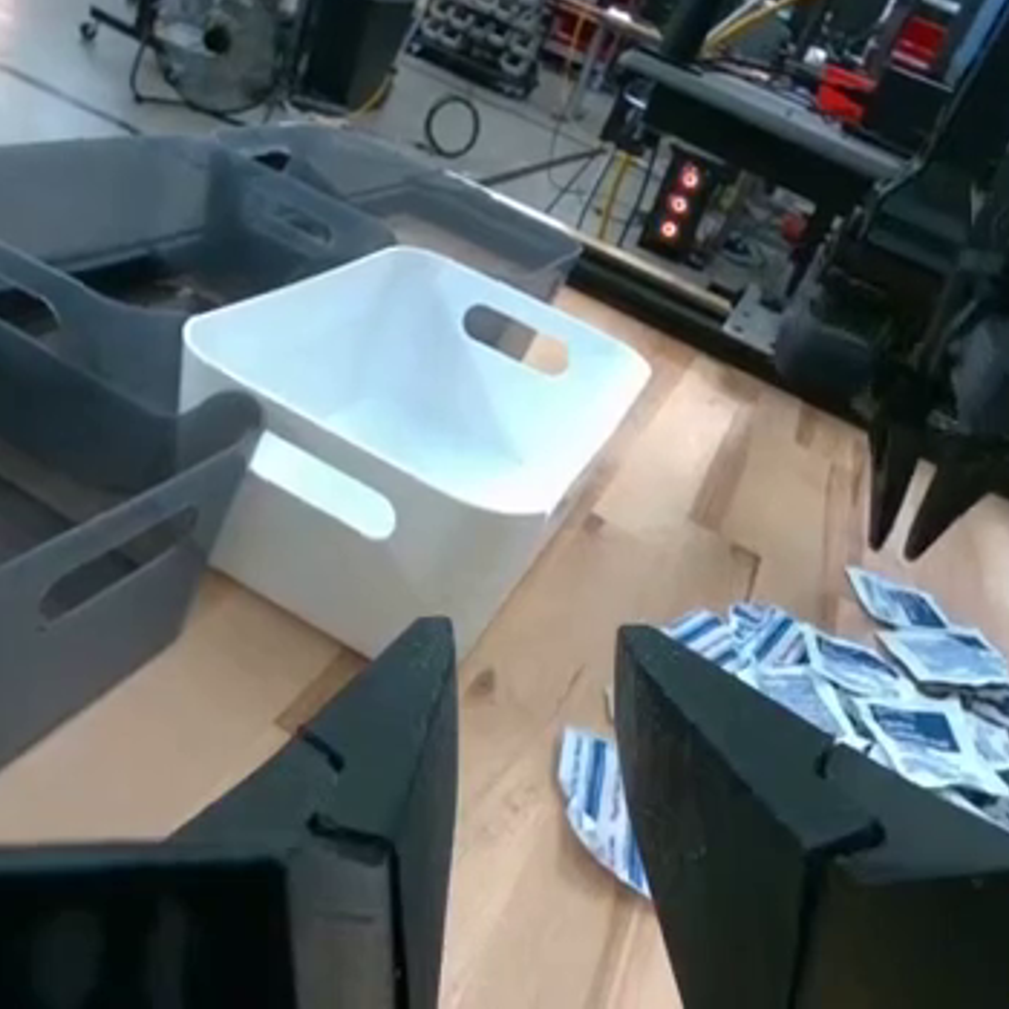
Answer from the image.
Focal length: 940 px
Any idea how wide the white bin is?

13.9 centimetres

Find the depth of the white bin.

48.0 centimetres

